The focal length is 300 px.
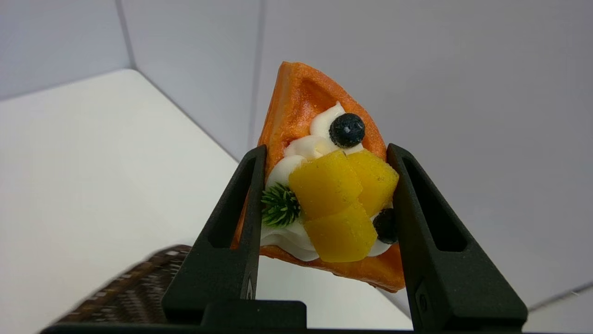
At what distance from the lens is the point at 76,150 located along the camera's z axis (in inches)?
21.28

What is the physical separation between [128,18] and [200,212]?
50.7 cm

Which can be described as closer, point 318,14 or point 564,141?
point 564,141

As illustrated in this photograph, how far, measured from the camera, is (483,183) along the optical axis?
315 mm

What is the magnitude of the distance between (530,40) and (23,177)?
2.254ft

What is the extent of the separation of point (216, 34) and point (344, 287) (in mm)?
465

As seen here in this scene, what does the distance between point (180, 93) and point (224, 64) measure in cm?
19.3

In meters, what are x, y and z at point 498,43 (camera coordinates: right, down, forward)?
(0.174, -0.106, 0.257)

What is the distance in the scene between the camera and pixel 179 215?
49.6cm

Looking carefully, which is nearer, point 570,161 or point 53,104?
point 570,161

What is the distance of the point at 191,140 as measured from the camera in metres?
0.630

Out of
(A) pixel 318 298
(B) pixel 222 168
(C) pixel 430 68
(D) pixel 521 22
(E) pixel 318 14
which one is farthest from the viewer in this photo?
(B) pixel 222 168

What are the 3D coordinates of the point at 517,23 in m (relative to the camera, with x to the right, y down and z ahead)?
(0.180, -0.117, 0.243)

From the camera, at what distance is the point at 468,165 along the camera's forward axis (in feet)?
1.039

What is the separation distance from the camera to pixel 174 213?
19.57 inches

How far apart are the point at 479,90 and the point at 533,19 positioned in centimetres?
6.5

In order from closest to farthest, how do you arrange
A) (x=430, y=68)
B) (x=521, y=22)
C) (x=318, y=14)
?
(x=521, y=22) → (x=430, y=68) → (x=318, y=14)

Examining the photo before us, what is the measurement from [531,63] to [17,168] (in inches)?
27.72

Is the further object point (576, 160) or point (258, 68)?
point (258, 68)

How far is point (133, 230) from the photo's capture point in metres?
0.460

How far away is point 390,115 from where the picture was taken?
35.4cm

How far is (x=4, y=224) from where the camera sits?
425 mm

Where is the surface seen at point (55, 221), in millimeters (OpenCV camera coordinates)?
(-361, 82, 443)
